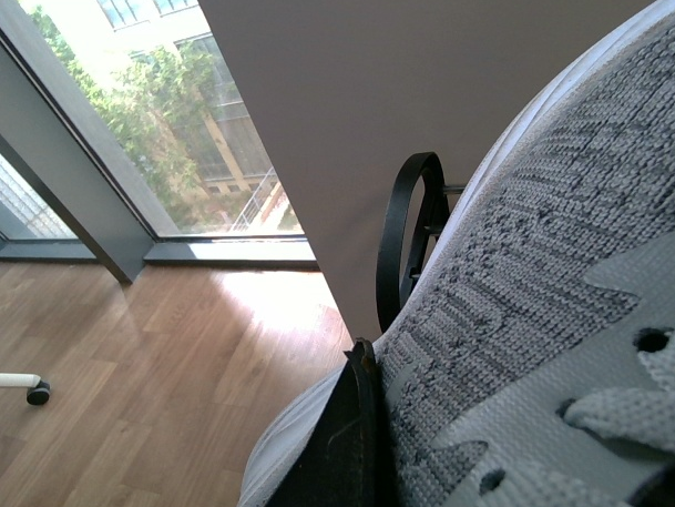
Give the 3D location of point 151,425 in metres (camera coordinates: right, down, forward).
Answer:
(-0.459, 0.423, 1.074)

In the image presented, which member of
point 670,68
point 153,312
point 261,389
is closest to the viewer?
point 670,68

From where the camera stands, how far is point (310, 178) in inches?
21.30

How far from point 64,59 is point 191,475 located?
117.5cm

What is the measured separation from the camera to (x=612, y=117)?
0.087 metres

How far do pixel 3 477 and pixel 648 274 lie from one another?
1454 mm

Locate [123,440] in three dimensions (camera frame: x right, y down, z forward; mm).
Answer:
(-523, 458, 1064)

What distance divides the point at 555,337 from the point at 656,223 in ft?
0.081

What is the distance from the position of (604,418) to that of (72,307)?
5.955 feet

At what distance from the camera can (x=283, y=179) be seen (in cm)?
55.7

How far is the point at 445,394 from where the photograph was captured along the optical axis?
74 mm

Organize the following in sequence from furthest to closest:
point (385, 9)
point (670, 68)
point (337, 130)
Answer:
point (337, 130) → point (385, 9) → point (670, 68)

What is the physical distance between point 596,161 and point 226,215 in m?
1.513

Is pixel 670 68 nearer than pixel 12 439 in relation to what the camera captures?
Yes

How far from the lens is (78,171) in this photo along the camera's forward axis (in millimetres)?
1449

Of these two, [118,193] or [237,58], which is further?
[118,193]

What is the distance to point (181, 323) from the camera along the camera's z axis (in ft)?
4.383

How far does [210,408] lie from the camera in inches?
41.94

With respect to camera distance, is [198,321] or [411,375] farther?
[198,321]

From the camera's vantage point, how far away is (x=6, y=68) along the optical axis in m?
1.254

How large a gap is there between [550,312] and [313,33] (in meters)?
0.405

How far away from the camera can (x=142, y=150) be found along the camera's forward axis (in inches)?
56.79

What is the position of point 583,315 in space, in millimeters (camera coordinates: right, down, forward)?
(39, 10, 69)
